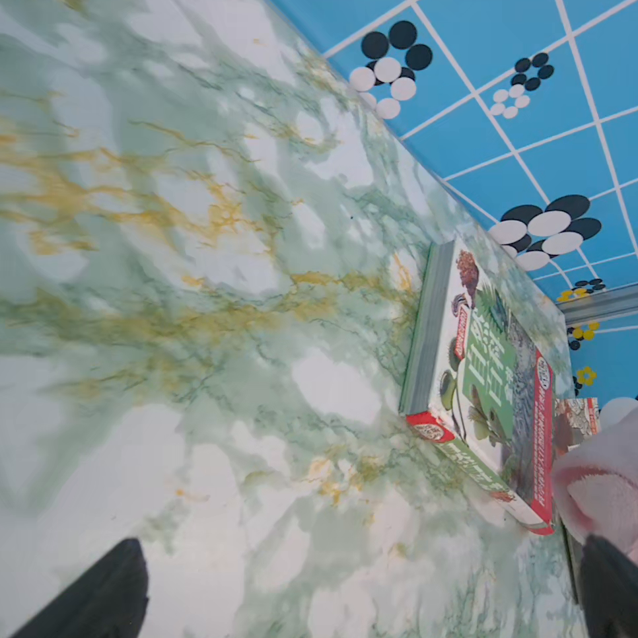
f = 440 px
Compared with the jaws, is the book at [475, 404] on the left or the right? right
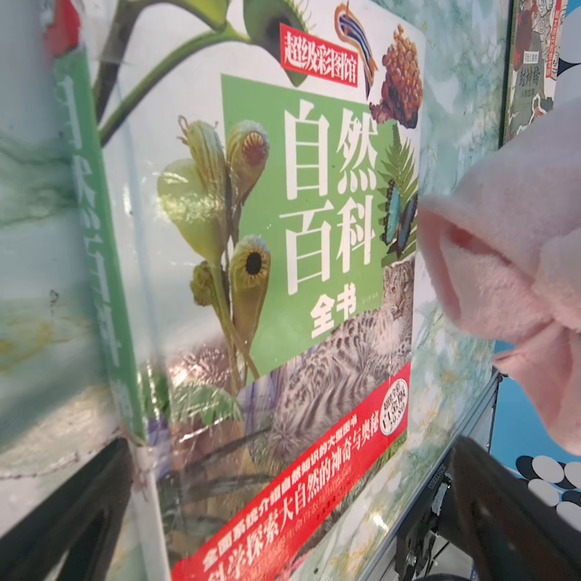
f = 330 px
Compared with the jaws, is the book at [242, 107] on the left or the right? left
